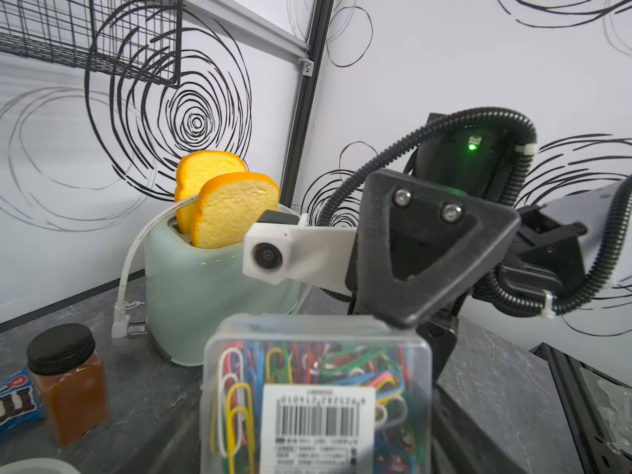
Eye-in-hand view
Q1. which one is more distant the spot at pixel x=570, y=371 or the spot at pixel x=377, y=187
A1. Of the spot at pixel x=570, y=371 and the spot at pixel x=377, y=187, the camera is farther from the spot at pixel x=570, y=371.

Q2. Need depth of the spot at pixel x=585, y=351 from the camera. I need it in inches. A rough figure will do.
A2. From where the picture was taken, the spot at pixel x=585, y=351 is about 22 inches away.

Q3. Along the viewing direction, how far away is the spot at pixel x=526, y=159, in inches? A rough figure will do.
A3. The scene depth at the spot at pixel x=526, y=159 is 5 inches.

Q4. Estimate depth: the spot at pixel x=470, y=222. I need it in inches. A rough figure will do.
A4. The spot at pixel x=470, y=222 sits 4 inches from the camera.

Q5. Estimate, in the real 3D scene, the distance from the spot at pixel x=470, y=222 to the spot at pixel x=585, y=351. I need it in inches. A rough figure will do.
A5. The real-world distance between the spot at pixel x=470, y=222 and the spot at pixel x=585, y=351 is approximately 28 inches.

